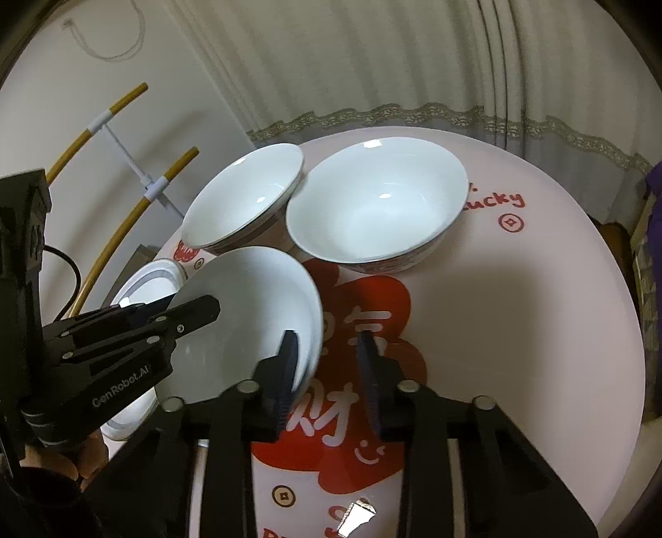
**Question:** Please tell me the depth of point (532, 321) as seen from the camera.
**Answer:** ~10.9 cm

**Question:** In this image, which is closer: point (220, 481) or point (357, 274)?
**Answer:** point (220, 481)

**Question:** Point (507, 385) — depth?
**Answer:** ~9.8 cm

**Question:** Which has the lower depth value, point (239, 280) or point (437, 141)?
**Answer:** point (239, 280)

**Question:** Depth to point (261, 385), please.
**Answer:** ~7.5 cm

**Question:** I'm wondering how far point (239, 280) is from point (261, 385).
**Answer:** ~8.8 cm

